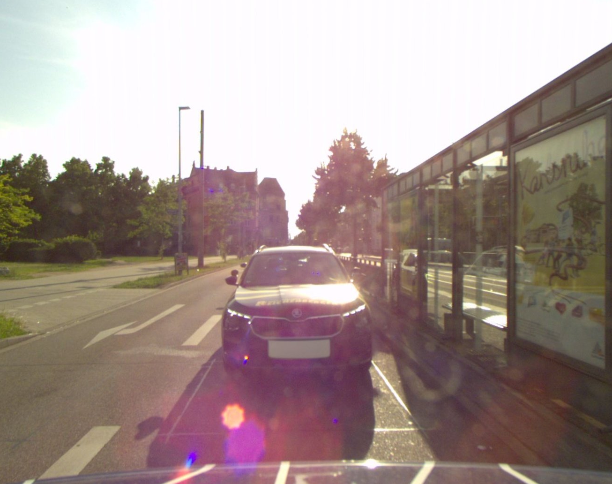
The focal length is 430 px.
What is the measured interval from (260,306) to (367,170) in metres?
12.4

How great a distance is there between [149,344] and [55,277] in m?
14.8

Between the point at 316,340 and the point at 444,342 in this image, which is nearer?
the point at 316,340

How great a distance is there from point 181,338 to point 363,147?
40.3 ft

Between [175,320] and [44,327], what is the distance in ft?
8.81

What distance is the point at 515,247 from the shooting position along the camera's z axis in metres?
3.92

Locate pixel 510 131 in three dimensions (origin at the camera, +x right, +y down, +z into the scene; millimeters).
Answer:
(1898, -1034, 4120)

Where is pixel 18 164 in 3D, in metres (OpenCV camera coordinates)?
(-34.64, -9.25, 49.83)

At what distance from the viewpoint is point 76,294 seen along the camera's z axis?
1360 centimetres

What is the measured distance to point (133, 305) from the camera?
481 inches

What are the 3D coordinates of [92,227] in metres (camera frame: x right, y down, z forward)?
(-27.33, -1.75, 53.09)

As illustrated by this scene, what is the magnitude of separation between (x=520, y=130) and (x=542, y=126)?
342 millimetres

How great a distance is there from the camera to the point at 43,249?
34513 mm

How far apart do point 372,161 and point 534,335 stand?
1374 cm

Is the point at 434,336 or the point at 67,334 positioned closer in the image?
the point at 434,336

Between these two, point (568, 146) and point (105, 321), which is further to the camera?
point (105, 321)

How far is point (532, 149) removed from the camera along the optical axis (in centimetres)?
371

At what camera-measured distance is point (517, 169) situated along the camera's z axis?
396 centimetres

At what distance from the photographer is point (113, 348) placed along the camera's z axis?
7075 mm

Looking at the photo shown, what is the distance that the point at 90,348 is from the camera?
277 inches

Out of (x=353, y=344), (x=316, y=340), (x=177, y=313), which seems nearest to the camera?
(x=316, y=340)

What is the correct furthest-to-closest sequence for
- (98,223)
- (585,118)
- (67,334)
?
(98,223) → (67,334) → (585,118)

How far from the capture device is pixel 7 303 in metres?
11.3
